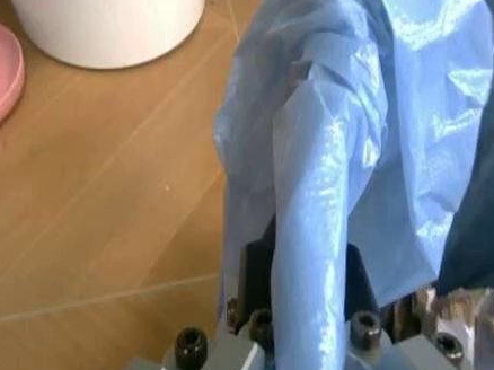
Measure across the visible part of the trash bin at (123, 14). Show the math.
True span ≈ 29.2 cm
Edge pixels: (18, 14), (200, 14)
Span in the image = 200 − 18 = 182 px
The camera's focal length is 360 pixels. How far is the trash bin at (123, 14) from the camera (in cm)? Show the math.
Depth = focal length × true span ÷ span in the image = 360 × 29.2 ÷ 182 = 57.8 cm
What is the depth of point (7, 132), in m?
0.54
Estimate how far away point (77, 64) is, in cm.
59.9
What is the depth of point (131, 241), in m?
0.48
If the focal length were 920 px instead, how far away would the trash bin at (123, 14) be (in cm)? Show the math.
Depth = focal length × true span ÷ span in the image = 920 × 29.2 ÷ 182 = 147.6 cm
